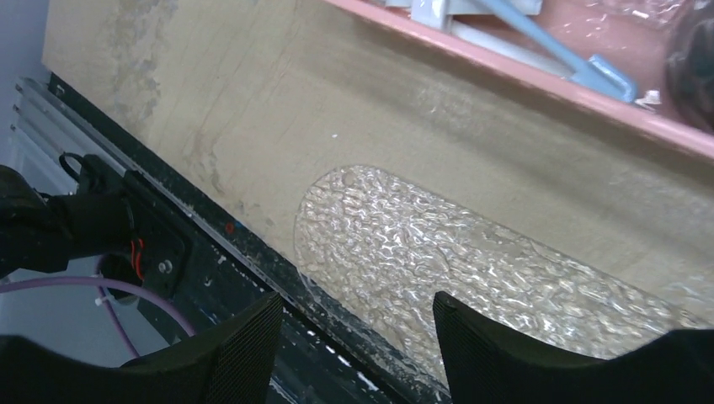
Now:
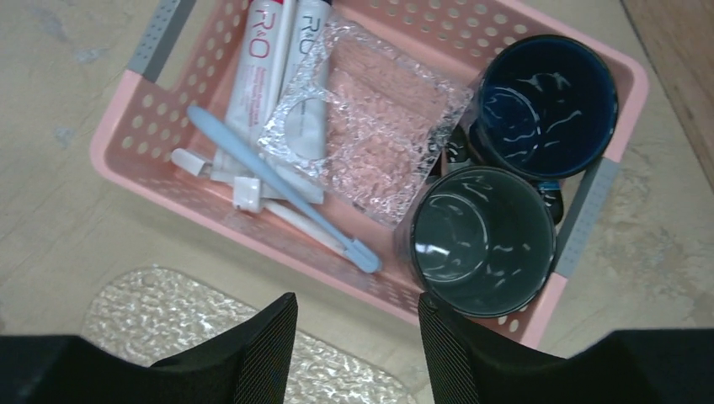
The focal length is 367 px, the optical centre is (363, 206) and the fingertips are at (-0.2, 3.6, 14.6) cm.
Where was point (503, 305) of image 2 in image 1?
out of view
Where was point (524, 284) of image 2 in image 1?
out of view
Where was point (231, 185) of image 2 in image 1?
[409, 9]
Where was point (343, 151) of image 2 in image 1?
out of view
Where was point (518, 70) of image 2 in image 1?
out of view
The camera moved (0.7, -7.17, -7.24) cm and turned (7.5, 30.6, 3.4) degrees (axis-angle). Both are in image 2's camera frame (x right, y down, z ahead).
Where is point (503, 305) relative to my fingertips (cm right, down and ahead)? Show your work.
In image 1: out of view, so can't triangulate
Depth by eye ≈ 21.8 cm
Right of the camera = (x - centre x) · depth / focal length = (503 - 363) · 21.8 / 367 = 8.3 cm
Down from the camera = (y - centre y) · depth / focal length = (305 - 206) · 21.8 / 367 = 5.9 cm
Offset = (right, down, depth) - fingertips = (8.3, 5.9, 21.8) - (-0.2, 3.6, 14.6) = (8.5, 2.3, 7.2) cm
Between the fingers? no
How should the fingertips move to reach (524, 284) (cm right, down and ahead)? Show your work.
In image 1: out of view, so can't triangulate
Depth by eye ≈ 22.2 cm
Right of the camera = (x - centre x) · depth / focal length = (524 - 363) · 22.2 / 367 = 9.7 cm
Down from the camera = (y - centre y) · depth / focal length = (284 - 206) · 22.2 / 367 = 4.7 cm
Offset = (right, down, depth) - fingertips = (9.7, 4.7, 22.2) - (-0.2, 3.6, 14.6) = (9.9, 1.1, 7.6) cm
Between the fingers? no
